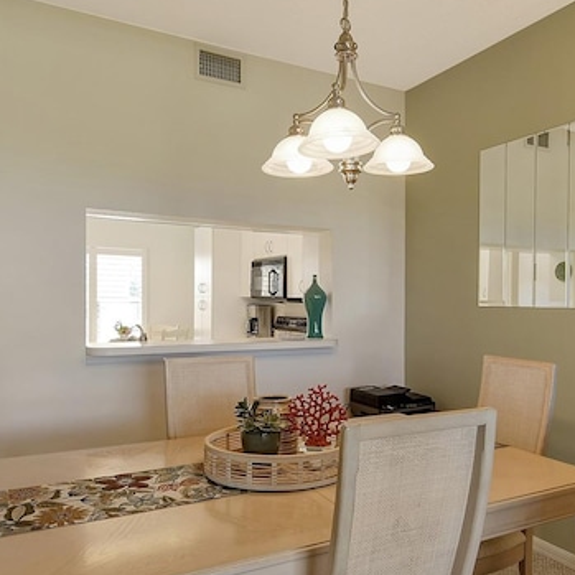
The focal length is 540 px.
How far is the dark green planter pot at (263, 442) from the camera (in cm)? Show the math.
Endpoints: (240, 441), (280, 441)
Actual size ≈ 11.6 cm
Apparent size = 280 − 240 = 40 px
Depth = focal length × actual size ÷ apparent size = 540 × 11.6 ÷ 40 = 156.6 cm
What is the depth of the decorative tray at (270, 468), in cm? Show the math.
Endpoints: (203, 452), (336, 478)
Actual size ≈ 37.6 cm
Apparent size = √((336 − 203)² + (478 − 452)²) = 136 px
Depth = focal length × actual size ÷ apparent size = 540 × 37.6 ÷ 136 = 149.3 cm
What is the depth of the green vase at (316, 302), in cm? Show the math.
Endpoints: (315, 274), (315, 338)
Actual size ≈ 40.2 cm
Apparent size = 338 − 274 = 64 px
Depth = focal length × actual size ÷ apparent size = 540 × 40.2 ÷ 64 = 339.2 cm
